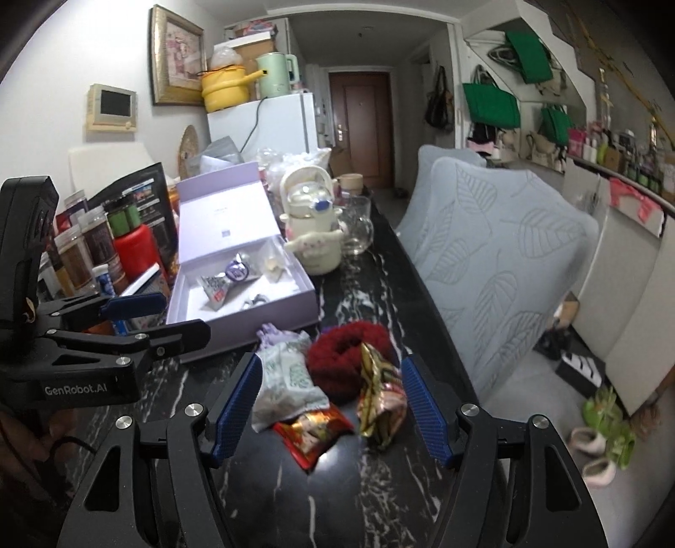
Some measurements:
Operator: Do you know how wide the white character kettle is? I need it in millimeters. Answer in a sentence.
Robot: It's about 92 mm across.
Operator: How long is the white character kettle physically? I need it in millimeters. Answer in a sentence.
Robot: I'd say 197 mm.
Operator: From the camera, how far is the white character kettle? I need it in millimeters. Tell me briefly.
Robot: Maybe 417 mm.
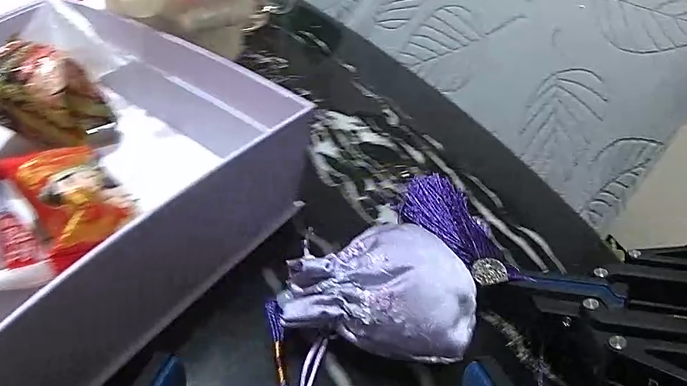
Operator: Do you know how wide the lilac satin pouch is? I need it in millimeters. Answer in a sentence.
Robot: It's about 69 mm across.
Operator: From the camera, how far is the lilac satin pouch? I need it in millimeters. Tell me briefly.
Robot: Maybe 146 mm.
